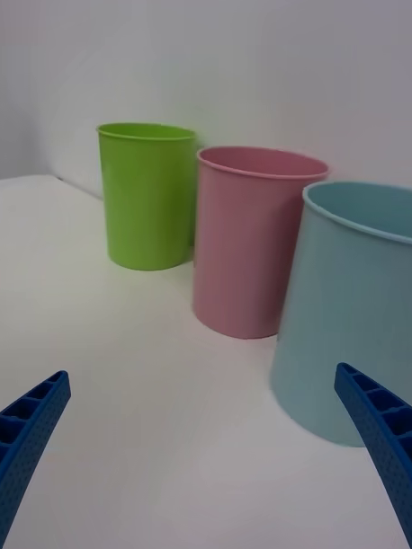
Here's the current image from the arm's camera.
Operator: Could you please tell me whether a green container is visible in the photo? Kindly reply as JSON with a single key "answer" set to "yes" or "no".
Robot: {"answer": "yes"}
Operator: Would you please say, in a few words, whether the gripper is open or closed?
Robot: The gripper is open.
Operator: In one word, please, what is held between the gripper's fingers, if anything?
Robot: Nothing
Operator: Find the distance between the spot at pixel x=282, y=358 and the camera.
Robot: About 37 centimetres.
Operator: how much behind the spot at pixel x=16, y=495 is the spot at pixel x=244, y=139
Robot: About 47 centimetres.
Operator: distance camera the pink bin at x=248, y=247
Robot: About 41 centimetres.
